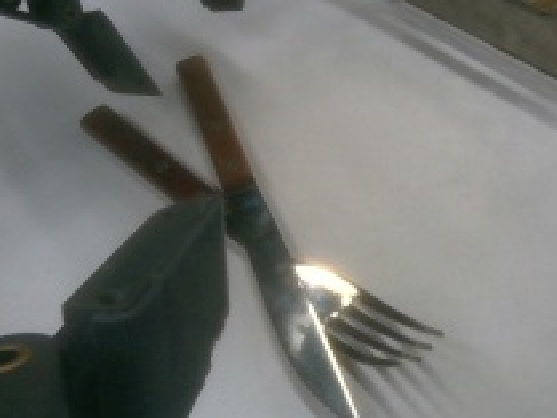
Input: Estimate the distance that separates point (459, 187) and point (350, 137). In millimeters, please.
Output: Estimated: 56 millimeters.
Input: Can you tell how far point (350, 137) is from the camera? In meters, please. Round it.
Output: It's roughly 0.25 meters from the lens.
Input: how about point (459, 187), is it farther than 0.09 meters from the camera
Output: yes
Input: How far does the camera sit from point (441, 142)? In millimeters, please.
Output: Approximately 239 millimeters.
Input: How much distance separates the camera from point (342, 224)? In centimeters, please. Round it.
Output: 22 centimeters, roughly.
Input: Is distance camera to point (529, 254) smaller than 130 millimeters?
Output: no
